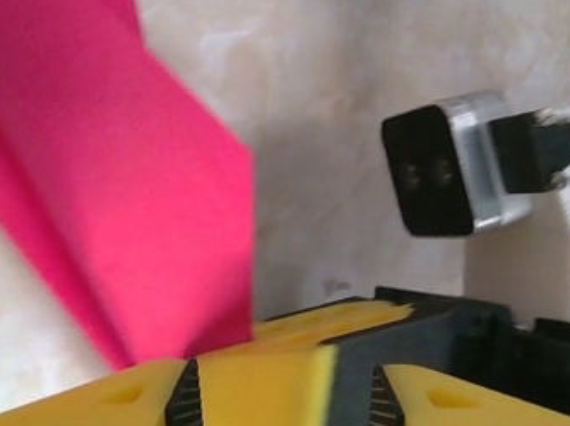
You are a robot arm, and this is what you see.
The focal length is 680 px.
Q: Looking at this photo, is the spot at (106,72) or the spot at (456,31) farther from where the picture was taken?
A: the spot at (456,31)
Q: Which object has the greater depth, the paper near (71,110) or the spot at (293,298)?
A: the spot at (293,298)
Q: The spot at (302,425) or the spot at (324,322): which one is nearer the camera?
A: the spot at (302,425)
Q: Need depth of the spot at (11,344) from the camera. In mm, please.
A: 165 mm
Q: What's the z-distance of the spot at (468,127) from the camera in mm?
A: 194 mm
